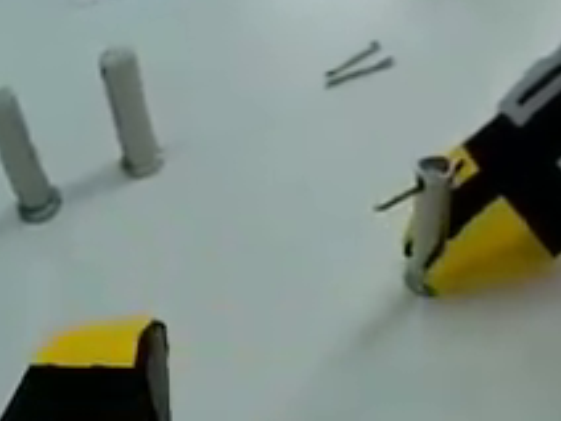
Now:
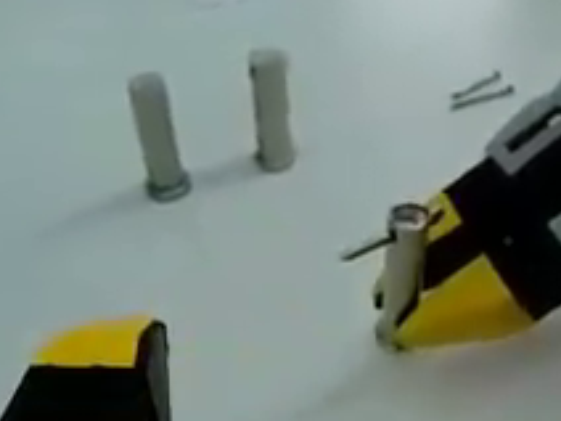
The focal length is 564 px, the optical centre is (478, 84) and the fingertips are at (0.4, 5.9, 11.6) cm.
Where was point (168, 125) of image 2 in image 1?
[27, 142]
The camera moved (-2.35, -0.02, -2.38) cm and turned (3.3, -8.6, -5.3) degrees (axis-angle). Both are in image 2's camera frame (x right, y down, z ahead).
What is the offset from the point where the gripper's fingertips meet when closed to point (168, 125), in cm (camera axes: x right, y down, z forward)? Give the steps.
Same point in image 1: (27, 142)
Lens distortion: too large to triangulate
Depth by eye ≈ 24.6 cm
Right of the camera ≈ -15.2 cm
Down from the camera ≈ 2.0 cm
From the fingertips = (right, down, depth) - fingertips = (-15.2, 2.0, 24.6) - (0.4, 5.9, 11.6) = (-15.6, -3.9, 13.0) cm
Is that point where the fingertips would close? no
